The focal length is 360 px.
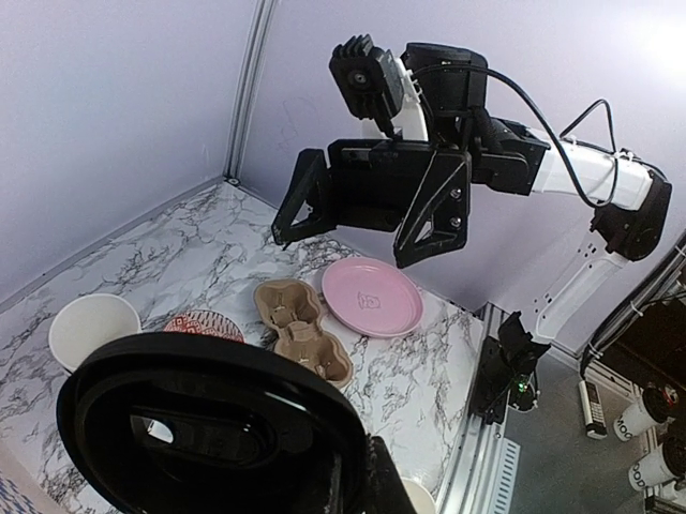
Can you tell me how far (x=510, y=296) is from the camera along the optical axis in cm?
78.0

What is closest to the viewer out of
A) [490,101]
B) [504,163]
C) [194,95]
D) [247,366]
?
[247,366]

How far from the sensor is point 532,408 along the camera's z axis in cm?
59.6

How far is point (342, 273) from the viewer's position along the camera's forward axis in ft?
2.31

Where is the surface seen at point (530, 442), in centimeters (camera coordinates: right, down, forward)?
(31.9, 31.7, 53.5)

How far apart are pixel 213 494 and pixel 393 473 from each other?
2.81 inches

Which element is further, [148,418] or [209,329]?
[209,329]

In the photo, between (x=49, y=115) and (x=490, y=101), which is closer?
(x=49, y=115)

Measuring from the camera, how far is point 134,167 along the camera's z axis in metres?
0.60

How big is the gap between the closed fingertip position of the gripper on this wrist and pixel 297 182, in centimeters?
18.9

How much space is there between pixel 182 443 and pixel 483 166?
299mm

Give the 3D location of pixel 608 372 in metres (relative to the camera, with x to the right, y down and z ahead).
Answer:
(0.664, 0.277, 0.740)

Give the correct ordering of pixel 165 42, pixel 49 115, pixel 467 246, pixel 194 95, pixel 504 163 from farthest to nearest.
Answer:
pixel 467 246 → pixel 194 95 → pixel 165 42 → pixel 49 115 → pixel 504 163

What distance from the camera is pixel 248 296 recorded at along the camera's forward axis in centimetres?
60.5

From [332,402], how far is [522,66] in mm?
682

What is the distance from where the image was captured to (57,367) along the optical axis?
1.258ft

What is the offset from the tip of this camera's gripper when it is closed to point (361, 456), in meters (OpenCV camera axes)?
(0.002, -0.007, -0.014)

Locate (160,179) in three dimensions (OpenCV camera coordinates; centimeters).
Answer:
(-40.3, -18.0, 68.4)

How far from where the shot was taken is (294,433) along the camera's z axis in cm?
8.5

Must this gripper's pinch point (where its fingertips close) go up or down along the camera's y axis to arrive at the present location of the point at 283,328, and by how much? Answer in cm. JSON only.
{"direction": "down", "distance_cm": 4.3}

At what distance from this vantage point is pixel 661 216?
331 mm

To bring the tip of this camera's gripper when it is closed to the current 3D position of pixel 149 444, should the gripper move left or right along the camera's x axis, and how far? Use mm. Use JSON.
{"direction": "left", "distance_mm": 64}

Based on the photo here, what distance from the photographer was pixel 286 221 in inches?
9.10

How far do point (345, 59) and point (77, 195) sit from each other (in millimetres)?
557

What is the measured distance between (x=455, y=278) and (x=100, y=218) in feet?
2.51

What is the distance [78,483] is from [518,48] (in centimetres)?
93.2

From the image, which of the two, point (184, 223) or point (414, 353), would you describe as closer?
point (414, 353)
